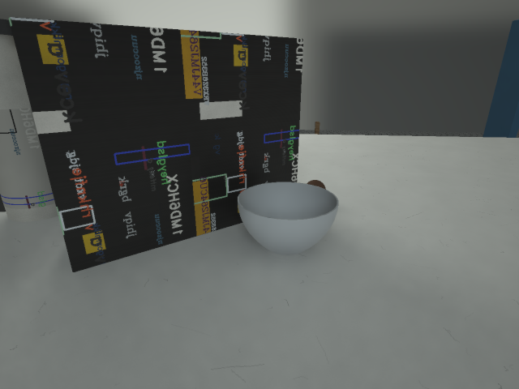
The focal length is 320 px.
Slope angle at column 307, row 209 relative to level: 62°
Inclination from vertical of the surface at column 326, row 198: 7°
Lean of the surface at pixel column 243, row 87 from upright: 0°
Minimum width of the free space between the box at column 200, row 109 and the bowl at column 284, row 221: 16 millimetres
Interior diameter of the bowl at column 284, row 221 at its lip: 86 millimetres
